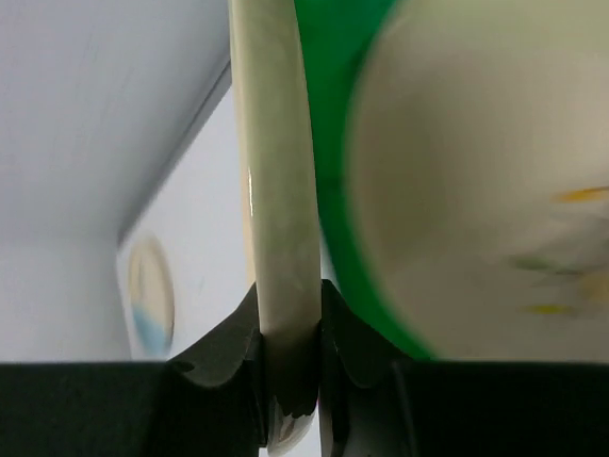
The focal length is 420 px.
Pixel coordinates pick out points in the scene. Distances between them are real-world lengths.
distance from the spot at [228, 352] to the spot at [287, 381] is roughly 0.8 inches
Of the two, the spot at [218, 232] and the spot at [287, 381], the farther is the spot at [218, 232].
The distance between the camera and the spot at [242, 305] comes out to 4.5 inches.
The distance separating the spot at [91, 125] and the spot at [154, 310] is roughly 12.7 inches.
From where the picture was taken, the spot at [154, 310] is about 28.4 inches away.
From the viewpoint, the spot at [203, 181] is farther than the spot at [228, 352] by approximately 18.0 inches.
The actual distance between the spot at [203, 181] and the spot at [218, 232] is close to 3.0 inches.
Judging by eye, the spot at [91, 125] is 22.6 inches from the camera.
